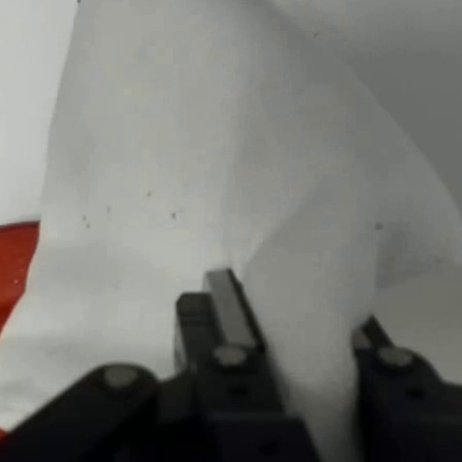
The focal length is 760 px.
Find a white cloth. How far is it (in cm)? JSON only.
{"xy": [235, 162], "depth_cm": 16.7}
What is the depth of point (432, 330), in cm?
32.9
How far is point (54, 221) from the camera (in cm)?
20.4
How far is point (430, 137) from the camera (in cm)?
31.2
